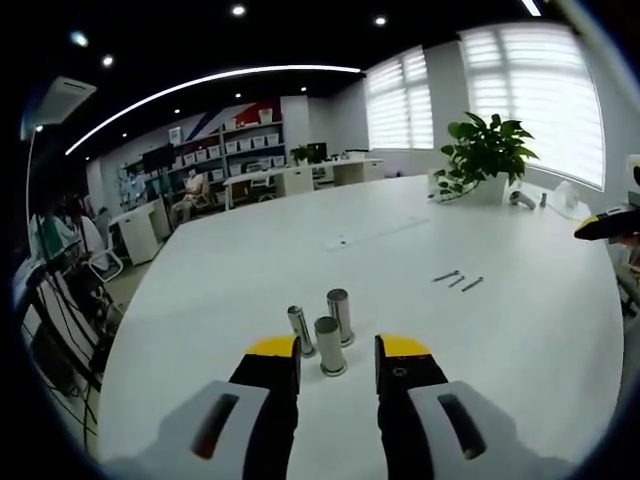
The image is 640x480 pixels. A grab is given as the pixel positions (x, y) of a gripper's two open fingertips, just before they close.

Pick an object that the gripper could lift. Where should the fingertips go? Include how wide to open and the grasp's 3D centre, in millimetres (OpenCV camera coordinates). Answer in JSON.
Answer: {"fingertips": [[306, 350], [353, 343]], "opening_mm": 41, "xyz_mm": [-4, 88, 166]}

